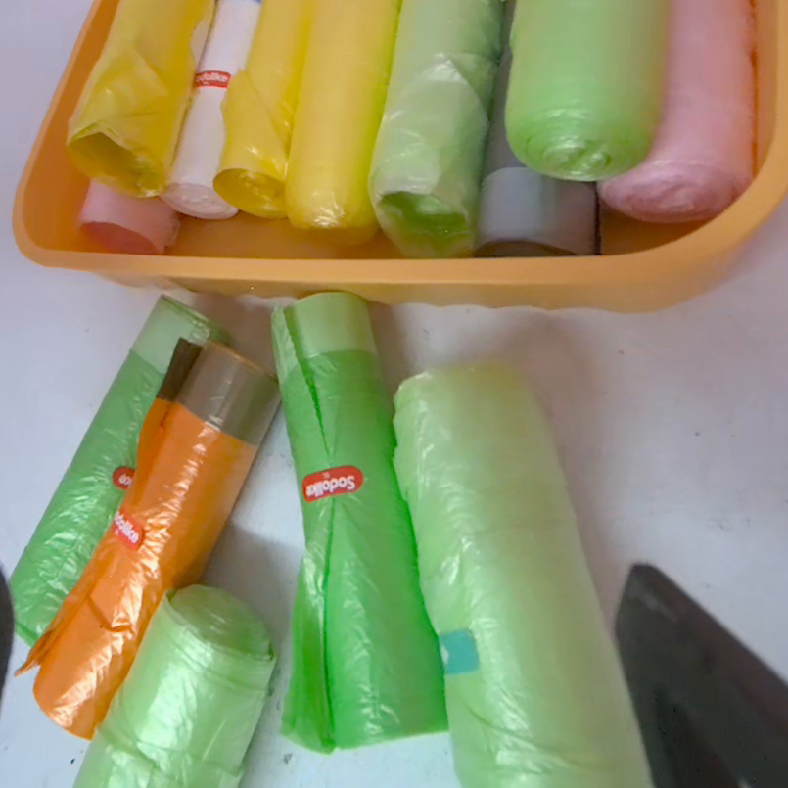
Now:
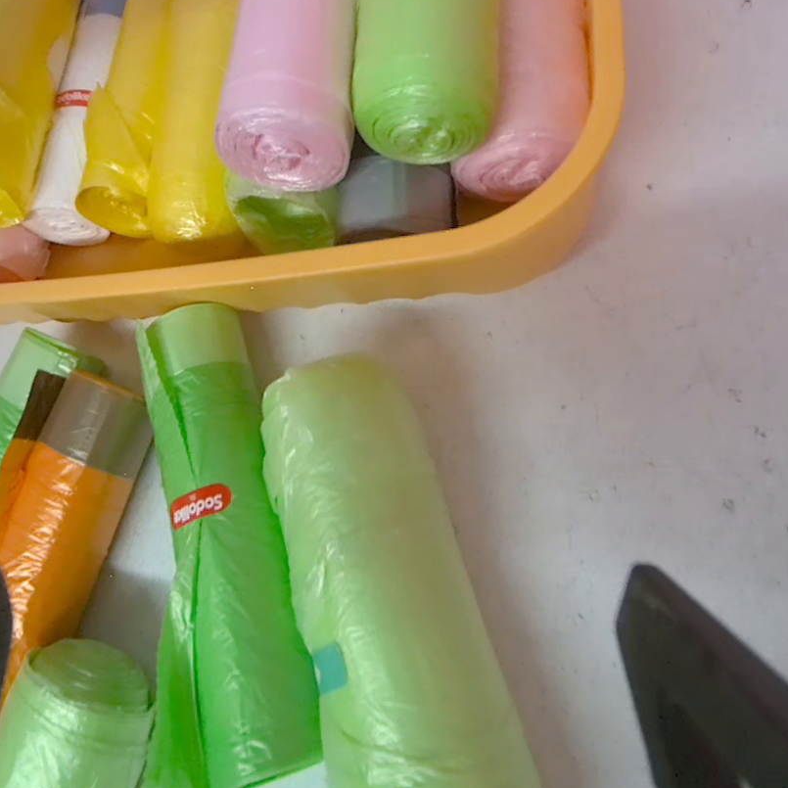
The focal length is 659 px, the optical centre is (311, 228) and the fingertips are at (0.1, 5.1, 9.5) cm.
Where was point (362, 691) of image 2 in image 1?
[493, 678]
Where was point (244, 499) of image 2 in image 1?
[375, 483]
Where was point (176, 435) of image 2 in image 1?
[310, 414]
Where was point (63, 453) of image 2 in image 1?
[200, 417]
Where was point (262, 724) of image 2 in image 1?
[390, 691]
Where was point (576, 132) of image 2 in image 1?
[740, 169]
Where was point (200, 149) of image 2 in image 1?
[341, 142]
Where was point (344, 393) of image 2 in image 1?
[481, 396]
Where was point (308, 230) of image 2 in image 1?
[442, 227]
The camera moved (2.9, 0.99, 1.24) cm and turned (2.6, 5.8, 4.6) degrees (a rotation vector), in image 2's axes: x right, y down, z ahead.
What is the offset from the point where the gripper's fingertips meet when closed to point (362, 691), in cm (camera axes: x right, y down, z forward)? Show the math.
In image 1: (493, 678)
Lens distortion: small
Corrected for the turn = (493, 678) rotated by (-2.6, -5.8, -4.6) degrees = (464, 697)
Disparity in x = 464 - 362 = 102 px
Pixels from centre = 464 - 311 = 153 px
Depth = (focal length · move right - pixels from centre · move ahead) / disparity = (659 · 2.9 - 153 · 1.24) / 102 = (1911.1 - 189.72) / 102 = 1721.38 / 102 = 16.9 cm
Right of the camera ≈ 1.3 cm
Down from the camera ≈ 11.1 cm
From the fingertips = (right, down, depth) - fingertips = (1.3, 11.1, 16.9) - (0.1, 5.1, 9.5) = (1.2, 6.0, 7.4) cm
Would closing now pinch that exact spot? no
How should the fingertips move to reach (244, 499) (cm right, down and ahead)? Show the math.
In image 1: (375, 483)
Lens distortion: small
Corrected for the turn = (375, 483) rotated by (-2.6, -5.8, -4.6) degrees = (330, 513)
Disparity in x = 330 - 244 = 86 px
Pixels from centre = 330 - 311 = 19 px
Depth = (focal length · move right - pixels from centre · move ahead) / disparity = (659 · 2.9 - 19 · 1.24) / 86 = (1911.1 - 23.56) / 86 = 1887.54 / 86 = 21.9 cm
Right of the camera ≈ -2.2 cm
Down from the camera ≈ 8.4 cm
From the fingertips = (right, down, depth) - fingertips = (-2.2, 8.4, 21.9) - (0.1, 5.1, 9.5) = (-2.3, 3.3, 12.4) cm
Would closing now pinch that exact spot? no
